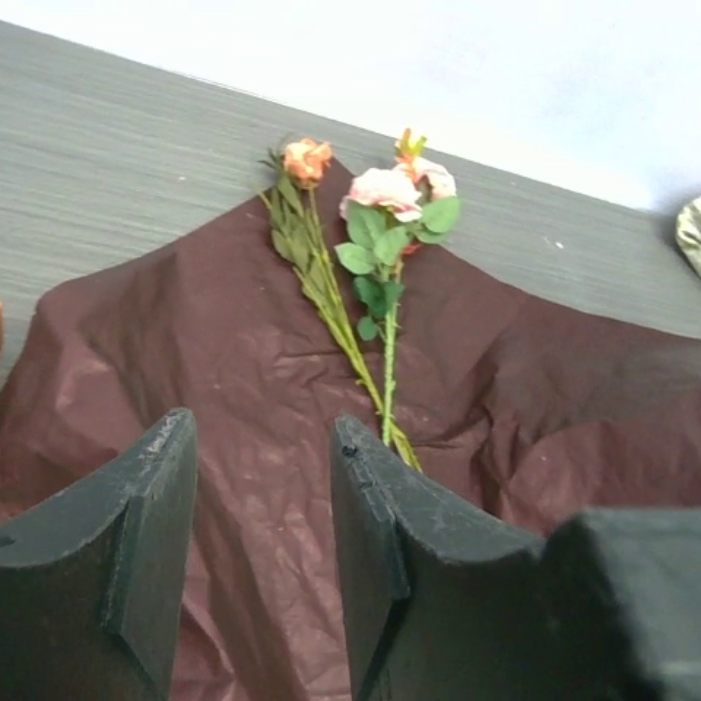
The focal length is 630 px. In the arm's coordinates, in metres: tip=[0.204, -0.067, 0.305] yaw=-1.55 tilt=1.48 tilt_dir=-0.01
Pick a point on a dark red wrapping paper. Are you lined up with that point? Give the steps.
Dark red wrapping paper: pixel (568, 409)
Spot straight below the gripper: (116, 641)
Error right in the image ≈ 0.322 m
Error up in the image ≈ 0.177 m
Image right, in the arm's axes = (cos(yaw), sin(yaw)) = (cos(-1.55), sin(-1.55)) = (0.021, -1.000)
Image up, in the arm's axes = (-sin(yaw), cos(yaw)) = (1.000, 0.021)
Move = error right × image right + error up × image up = 0.322 × (0.021, -1.000) + 0.177 × (1.000, 0.021) = (0.184, -0.318) m
Target = tip + move = (0.204, -0.067) + (0.184, -0.318) = (0.388, -0.385) m
Distance to move = √(0.184² + (-0.318)²) = 0.367 m
Lined up (within 0.02 m)? 0.367 ≥ 0.02, so no
